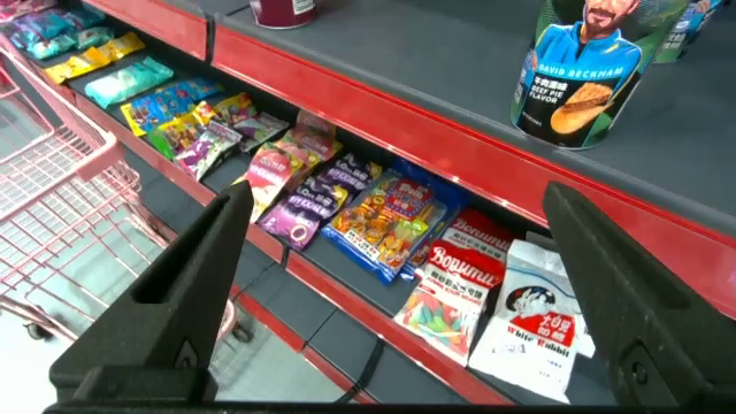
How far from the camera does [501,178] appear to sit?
0.855ft

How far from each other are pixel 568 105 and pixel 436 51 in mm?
149

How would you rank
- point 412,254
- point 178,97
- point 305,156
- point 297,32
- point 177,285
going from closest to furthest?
point 177,285 < point 297,32 < point 412,254 < point 305,156 < point 178,97

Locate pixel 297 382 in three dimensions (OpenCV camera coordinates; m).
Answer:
(-0.196, 0.483, 1.051)

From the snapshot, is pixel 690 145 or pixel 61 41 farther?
pixel 61 41

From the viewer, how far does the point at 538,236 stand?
0.68 meters

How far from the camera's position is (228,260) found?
103 millimetres

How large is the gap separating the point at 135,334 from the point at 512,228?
72.2cm

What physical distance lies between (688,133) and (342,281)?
508 mm

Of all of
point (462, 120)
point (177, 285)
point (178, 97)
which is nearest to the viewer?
point (177, 285)

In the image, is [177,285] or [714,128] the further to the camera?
[714,128]

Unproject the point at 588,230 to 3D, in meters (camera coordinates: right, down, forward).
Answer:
(0.058, 0.006, 0.100)

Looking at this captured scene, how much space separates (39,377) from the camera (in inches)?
43.54

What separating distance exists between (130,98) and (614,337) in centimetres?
121.8

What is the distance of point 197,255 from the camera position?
0.292 feet

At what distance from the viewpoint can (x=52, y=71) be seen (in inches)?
44.09

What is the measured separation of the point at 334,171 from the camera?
2.658 feet

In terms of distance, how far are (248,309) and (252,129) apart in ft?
1.67

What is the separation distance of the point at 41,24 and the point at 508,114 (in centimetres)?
158.0

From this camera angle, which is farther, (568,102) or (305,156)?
(305,156)

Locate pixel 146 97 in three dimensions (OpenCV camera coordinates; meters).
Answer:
(-0.566, -0.286, 0.963)

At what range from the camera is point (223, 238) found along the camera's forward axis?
99mm

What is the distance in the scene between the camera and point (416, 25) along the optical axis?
37.3 cm
